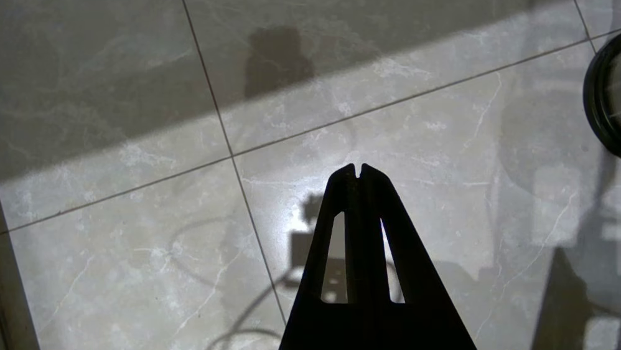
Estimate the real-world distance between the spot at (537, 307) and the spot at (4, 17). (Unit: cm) 98.5 cm
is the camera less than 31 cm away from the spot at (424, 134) no
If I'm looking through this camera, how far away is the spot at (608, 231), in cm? 61.4 cm
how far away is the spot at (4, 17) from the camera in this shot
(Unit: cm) 70.9 cm
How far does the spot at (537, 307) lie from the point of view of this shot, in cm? 60.3 cm
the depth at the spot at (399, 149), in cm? 64.8 cm
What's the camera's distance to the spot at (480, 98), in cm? 65.4 cm
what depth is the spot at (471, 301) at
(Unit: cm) 60.9 cm
